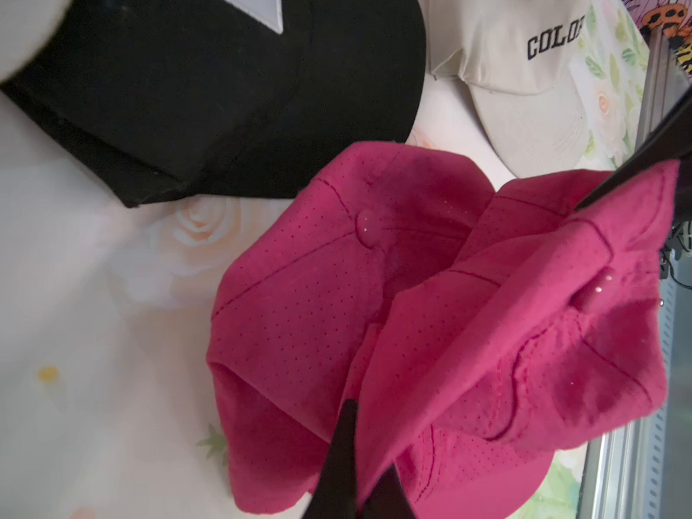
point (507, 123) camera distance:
0.24 meters
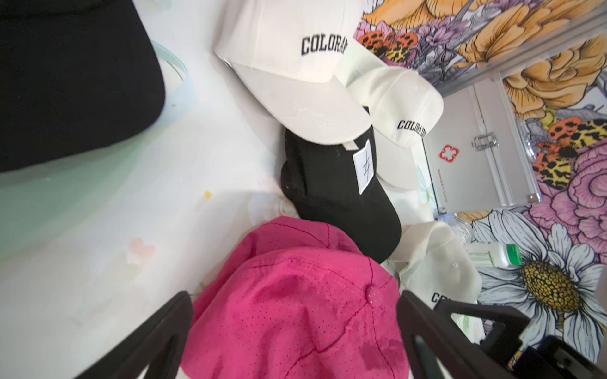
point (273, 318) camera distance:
0.15 meters
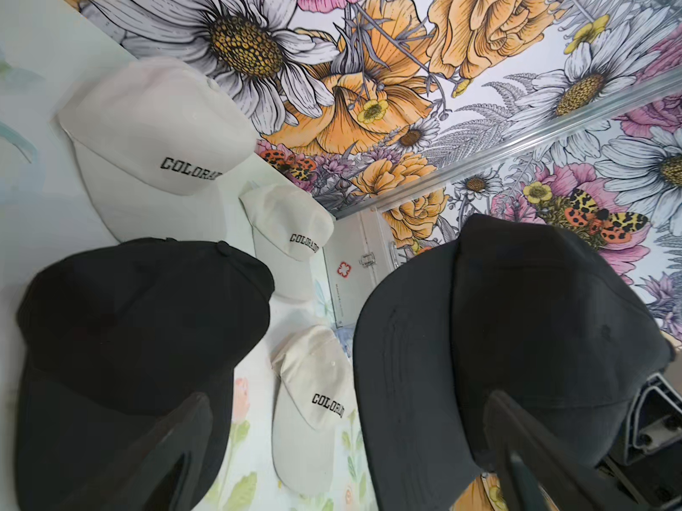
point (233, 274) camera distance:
0.28 meters
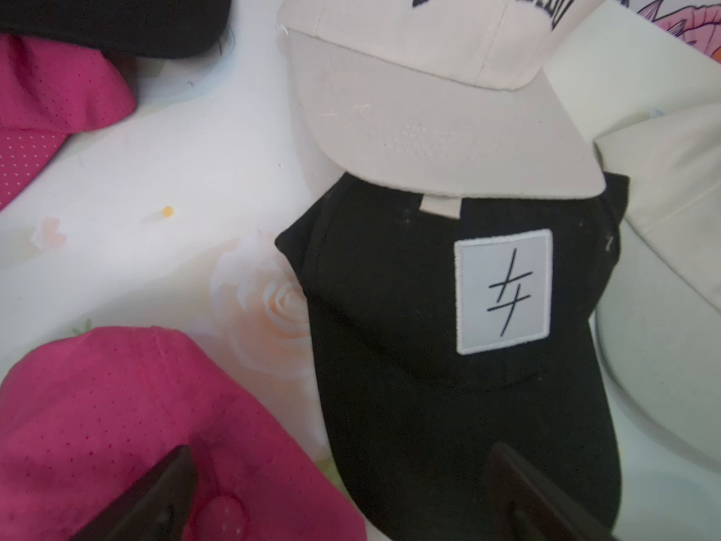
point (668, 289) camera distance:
0.20 meters
